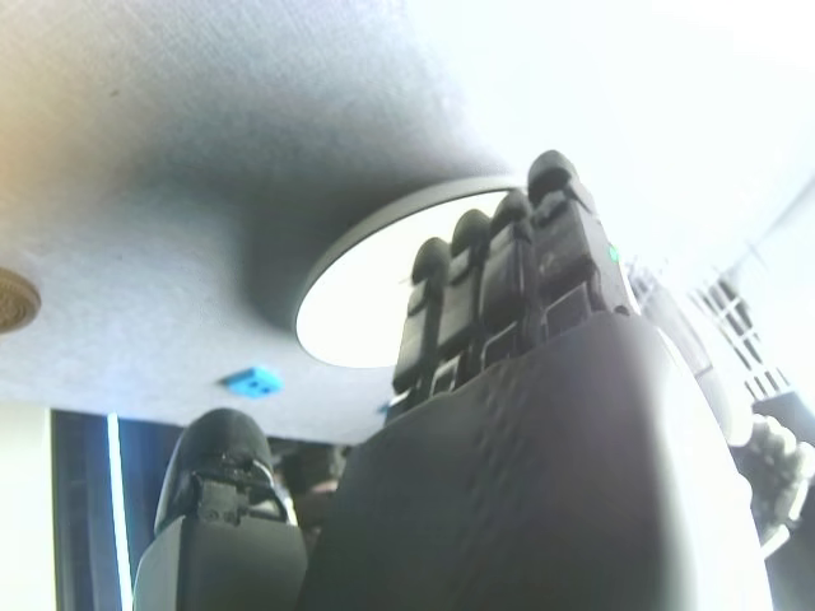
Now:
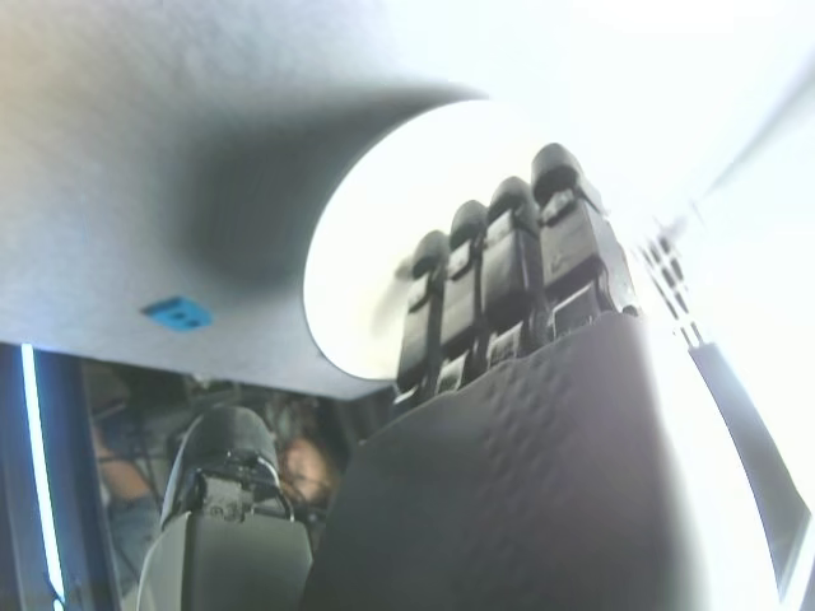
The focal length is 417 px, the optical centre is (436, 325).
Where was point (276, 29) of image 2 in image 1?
[348, 139]
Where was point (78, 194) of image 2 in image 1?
[174, 286]
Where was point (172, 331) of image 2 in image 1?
[247, 398]
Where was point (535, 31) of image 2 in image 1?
[581, 110]
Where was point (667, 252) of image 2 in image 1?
[732, 299]
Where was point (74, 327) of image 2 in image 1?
[161, 399]
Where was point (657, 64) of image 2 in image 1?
[704, 122]
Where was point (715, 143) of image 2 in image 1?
[770, 185]
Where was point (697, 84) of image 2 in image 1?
[746, 135]
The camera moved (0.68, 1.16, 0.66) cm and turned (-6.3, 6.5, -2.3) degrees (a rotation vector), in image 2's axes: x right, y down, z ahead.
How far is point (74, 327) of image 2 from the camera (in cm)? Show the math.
Same point in image 1: (161, 399)
Lens distortion: small
Without the rotation = (161, 399) rotated by (6.3, -6.5, 2.3) degrees = (89, 344)
Parallax in y = 344 − 327 = 17 px
Pixels from centre = 344 − 325 = 19 px
Depth = (focal length × move down − pixels from centre × move ahead) / parallax = (417 × 1.16 − 19 × 0.66) / 17 = (483.72 − 12.54) / 17 = 471.18 / 17 = 27.7 cm
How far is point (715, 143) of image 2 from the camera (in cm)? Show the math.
Same point in image 1: (770, 185)
Lens distortion: small
Without the rotation = (770, 185) rotated by (6.3, -6.5, 2.3) degrees = (716, 158)
Parallax in y = 158 − 143 = 15 px
Pixels from centre = 158 − 325 = -167 px
Depth = (focal length × move down − pixels from centre × move ahead) / parallax = (417 × 1.16 − (-167) × 0.66) / 15 = (483.72 − (-110.22)) / 15 = 593.94 / 15 = 39.6 cm
